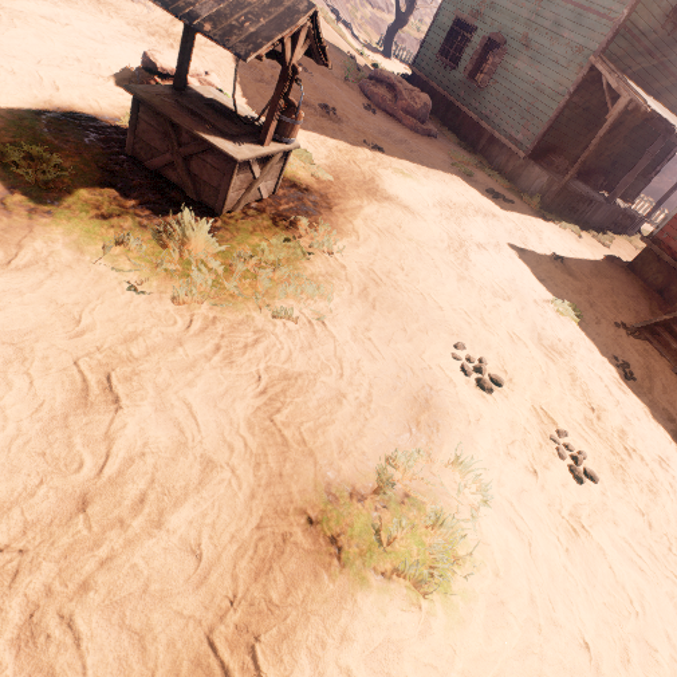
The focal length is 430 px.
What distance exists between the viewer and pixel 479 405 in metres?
4.50

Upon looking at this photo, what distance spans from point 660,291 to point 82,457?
1379 centimetres

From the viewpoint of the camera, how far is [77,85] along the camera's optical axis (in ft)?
19.8

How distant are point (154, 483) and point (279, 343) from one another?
1.61 metres

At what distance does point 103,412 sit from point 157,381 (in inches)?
16.3

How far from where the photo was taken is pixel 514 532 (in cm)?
353

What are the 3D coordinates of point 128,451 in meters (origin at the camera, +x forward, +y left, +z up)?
(2.87, 1.31, -0.70)

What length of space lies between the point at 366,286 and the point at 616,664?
4.06m

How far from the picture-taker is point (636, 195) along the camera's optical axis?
57.1 feet

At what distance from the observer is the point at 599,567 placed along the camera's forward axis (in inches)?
144

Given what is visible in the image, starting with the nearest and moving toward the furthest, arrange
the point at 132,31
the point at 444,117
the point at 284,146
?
the point at 284,146 → the point at 132,31 → the point at 444,117

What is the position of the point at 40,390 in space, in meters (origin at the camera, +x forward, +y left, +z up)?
(2.92, 1.88, -0.32)

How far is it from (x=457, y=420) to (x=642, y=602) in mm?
2113

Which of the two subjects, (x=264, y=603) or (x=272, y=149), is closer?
(x=264, y=603)

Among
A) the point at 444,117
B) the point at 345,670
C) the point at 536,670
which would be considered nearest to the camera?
the point at 345,670

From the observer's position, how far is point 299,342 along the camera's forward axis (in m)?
4.14

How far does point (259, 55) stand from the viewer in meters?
3.92

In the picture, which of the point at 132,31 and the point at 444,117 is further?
the point at 444,117

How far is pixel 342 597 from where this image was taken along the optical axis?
8.78ft

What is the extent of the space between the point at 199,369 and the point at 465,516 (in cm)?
243

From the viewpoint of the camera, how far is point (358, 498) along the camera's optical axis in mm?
3183

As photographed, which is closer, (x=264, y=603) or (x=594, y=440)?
(x=264, y=603)

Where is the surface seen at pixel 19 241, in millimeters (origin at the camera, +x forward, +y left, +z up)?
(3721, 2614, 812)
